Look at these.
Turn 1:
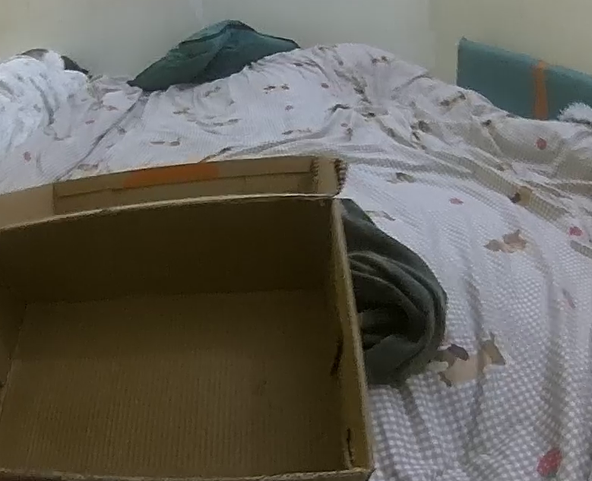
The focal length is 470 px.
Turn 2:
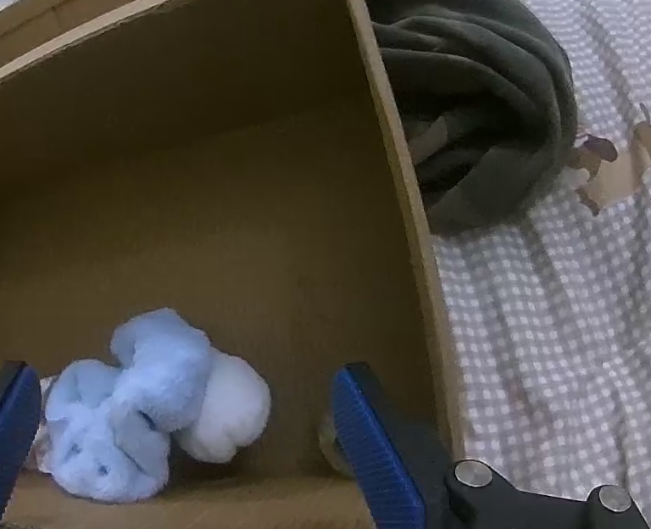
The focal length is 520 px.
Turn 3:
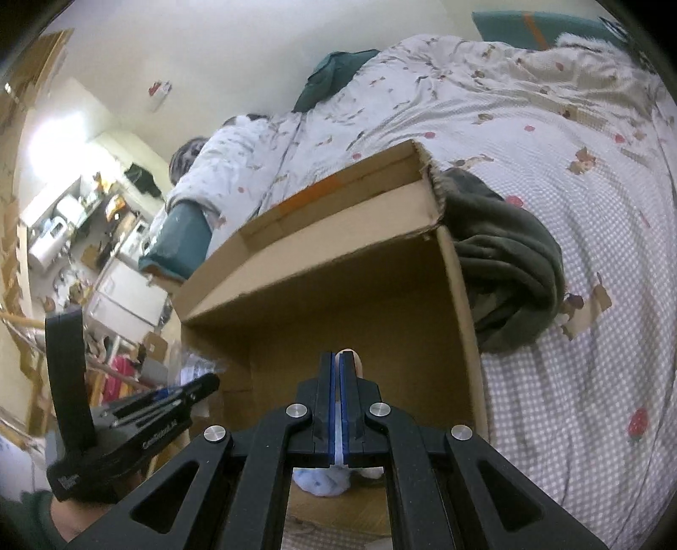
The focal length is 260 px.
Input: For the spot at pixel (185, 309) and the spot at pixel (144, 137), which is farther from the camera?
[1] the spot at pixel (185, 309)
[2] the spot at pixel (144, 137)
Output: [2]
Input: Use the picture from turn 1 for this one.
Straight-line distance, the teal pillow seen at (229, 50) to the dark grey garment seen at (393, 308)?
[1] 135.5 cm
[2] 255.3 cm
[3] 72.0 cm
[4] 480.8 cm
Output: [1]
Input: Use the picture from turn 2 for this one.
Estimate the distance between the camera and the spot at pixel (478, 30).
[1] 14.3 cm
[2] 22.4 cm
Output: [2]
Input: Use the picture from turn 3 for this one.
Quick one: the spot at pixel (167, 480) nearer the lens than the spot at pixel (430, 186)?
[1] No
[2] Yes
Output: [2]
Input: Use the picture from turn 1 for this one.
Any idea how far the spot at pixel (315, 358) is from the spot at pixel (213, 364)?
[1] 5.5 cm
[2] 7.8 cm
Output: [2]
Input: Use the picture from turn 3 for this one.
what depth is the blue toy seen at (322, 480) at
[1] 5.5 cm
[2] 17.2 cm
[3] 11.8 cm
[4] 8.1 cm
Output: [2]
